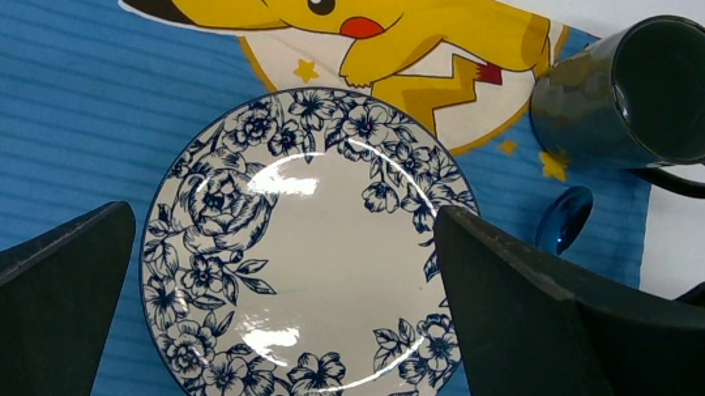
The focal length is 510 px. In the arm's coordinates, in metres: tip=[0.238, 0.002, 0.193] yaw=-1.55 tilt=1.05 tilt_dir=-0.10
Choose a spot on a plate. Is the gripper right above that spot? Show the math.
Plate: pixel (308, 292)
Where the gripper would land: (238, 223)
Gap right in the picture ≈ 0.044 m
Gap up in the picture ≈ -0.042 m
Picture right, in the arm's axes = (cos(yaw), sin(yaw)) = (cos(-1.55), sin(-1.55)) = (0.021, -1.000)
Picture up, in the arm's axes = (-sin(yaw), cos(yaw)) = (1.000, 0.021)
Move = gap right × picture right + gap up × picture up = 0.044 × (0.021, -1.000) + (-0.042) × (1.000, 0.021) = (-0.041, -0.045) m
Goal = tip + move = (0.238, 0.002) + (-0.041, -0.045) = (0.197, -0.043) m
Distance to move = √((-0.041)² + (-0.045)²) = 0.061 m
Lined up (within 0.02 m)? 0.061 ≥ 0.02, so no
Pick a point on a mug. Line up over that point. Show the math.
Mug: pixel (635, 96)
Where the gripper would land: (238, 223)
Gap right in the picture ≈ 0.275 m
Gap up in the picture ≈ 0.090 m
Picture right, in the arm's axes = (cos(yaw), sin(yaw)) = (cos(-1.55), sin(-1.55)) = (0.021, -1.000)
Picture up, in the arm's axes = (-sin(yaw), cos(yaw)) = (1.000, 0.021)
Move = gap right × picture right + gap up × picture up = 0.275 × (0.021, -1.000) + 0.090 × (1.000, 0.021) = (0.096, -0.273) m
Goal = tip + move = (0.238, 0.002) + (0.096, -0.273) = (0.334, -0.271) m
Distance to move = √(0.096² + (-0.273)²) = 0.289 m
Lined up before moving (within 0.02 m)? 0.289 ≥ 0.02, so no
